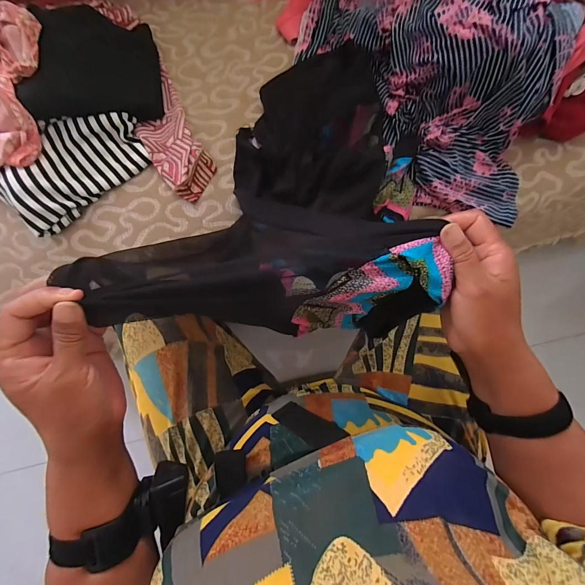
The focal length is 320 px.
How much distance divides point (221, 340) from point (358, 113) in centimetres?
38.1

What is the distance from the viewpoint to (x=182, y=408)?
0.394 m

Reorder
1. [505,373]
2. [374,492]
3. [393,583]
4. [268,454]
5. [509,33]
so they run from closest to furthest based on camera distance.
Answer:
[393,583]
[374,492]
[505,373]
[268,454]
[509,33]

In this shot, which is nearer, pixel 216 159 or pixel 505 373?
pixel 505 373

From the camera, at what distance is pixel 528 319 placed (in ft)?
3.166

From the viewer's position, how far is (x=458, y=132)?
0.480m

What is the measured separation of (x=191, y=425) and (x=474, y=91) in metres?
0.593

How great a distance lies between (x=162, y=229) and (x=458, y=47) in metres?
0.473

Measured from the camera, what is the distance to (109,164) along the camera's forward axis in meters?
0.474

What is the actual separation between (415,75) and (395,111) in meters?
0.049

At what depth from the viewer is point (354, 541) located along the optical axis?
20.8 centimetres

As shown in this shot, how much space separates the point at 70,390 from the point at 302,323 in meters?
0.196

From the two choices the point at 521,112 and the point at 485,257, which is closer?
the point at 485,257

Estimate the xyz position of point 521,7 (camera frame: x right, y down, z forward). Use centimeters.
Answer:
(30.0, -37.4, 43.9)

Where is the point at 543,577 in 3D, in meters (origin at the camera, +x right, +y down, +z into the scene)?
(0.145, 0.165, 0.185)

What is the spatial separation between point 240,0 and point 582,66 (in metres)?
0.534

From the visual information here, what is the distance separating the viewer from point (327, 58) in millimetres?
503

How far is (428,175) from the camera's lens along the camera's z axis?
0.478 m

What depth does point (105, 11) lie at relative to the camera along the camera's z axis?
0.527 metres

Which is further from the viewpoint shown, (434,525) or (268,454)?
(268,454)

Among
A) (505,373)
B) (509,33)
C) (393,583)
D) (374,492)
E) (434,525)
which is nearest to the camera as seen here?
(393,583)

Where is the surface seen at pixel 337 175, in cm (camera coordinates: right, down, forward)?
(6.1, -16.0, 44.5)

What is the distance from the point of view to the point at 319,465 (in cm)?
26.8
